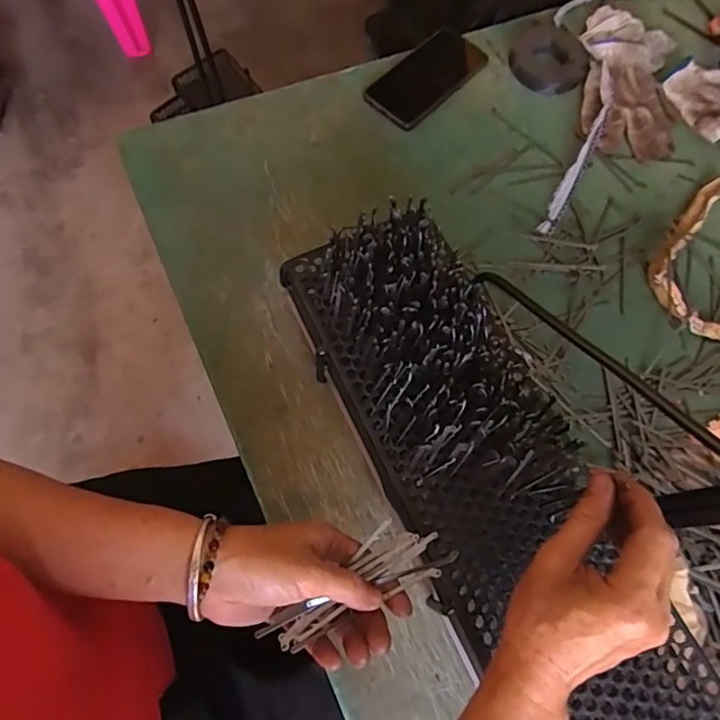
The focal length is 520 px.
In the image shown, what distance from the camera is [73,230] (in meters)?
1.280

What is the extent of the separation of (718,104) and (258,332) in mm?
644

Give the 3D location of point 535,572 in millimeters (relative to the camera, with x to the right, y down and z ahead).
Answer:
(101, 121, 300)

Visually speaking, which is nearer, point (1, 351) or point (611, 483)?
point (611, 483)

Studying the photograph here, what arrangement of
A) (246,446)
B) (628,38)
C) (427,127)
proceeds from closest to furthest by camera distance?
(246,446) < (427,127) < (628,38)

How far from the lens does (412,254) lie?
41.7 cm

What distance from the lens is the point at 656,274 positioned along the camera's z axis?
0.551m

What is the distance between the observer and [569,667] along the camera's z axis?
0.278m

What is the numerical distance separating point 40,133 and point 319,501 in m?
1.365

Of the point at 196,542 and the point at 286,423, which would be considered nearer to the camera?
the point at 196,542

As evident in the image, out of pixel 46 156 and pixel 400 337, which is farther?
pixel 46 156

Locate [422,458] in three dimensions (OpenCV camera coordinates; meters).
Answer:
(0.047, 0.074, 0.393)

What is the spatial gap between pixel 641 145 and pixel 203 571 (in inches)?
26.33

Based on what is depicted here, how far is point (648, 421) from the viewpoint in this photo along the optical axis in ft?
1.679

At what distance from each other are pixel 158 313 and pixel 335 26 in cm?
101.7

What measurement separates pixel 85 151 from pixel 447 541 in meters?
1.432

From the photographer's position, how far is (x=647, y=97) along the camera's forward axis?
2.164 feet

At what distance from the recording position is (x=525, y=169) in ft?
2.031

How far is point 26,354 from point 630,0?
128.6 centimetres

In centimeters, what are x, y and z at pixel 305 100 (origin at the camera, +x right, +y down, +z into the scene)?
(-6.4, -30.8, 62.2)

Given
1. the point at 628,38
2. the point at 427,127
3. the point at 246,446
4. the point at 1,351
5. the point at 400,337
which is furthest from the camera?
the point at 1,351

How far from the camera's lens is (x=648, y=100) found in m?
0.661

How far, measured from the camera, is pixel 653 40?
0.701 m
